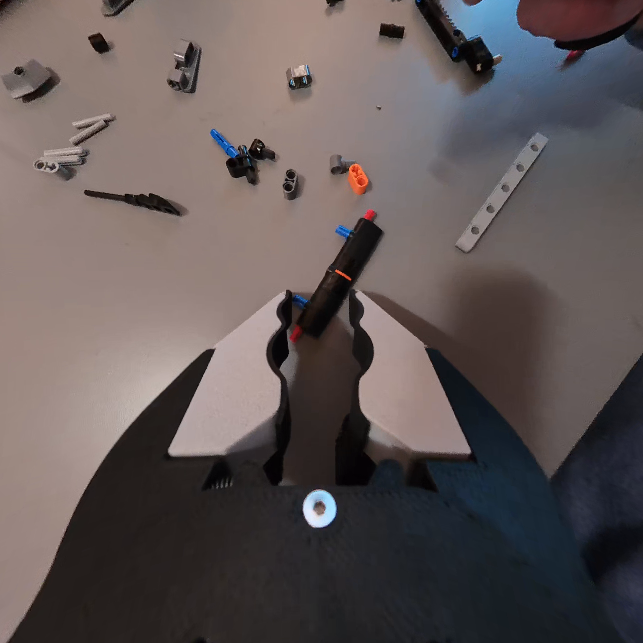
The distance from the camera to the orange connector at <358, 178> comes out to 15.8 cm.
Taking depth into account, the black cylinder assembly at <351, 257> and the orange connector at <358, 178> are 4.9 cm apart.
The blue pin at <223, 143> is at a depth of 16.3 cm.
